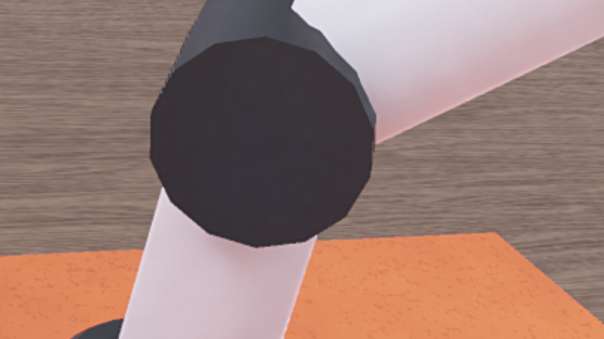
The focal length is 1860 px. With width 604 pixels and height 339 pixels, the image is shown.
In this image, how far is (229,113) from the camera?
21.06 inches

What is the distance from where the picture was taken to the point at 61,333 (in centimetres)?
68.4

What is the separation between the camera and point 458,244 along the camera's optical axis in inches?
33.62

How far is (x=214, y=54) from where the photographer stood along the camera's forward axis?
52.8 centimetres

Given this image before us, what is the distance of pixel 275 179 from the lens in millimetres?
541

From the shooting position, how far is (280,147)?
0.537m

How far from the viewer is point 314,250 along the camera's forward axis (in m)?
0.806

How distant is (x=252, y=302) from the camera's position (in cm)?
57.3

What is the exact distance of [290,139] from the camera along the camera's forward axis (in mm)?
536

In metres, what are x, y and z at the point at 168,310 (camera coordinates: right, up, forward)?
(-0.041, -0.043, 0.577)
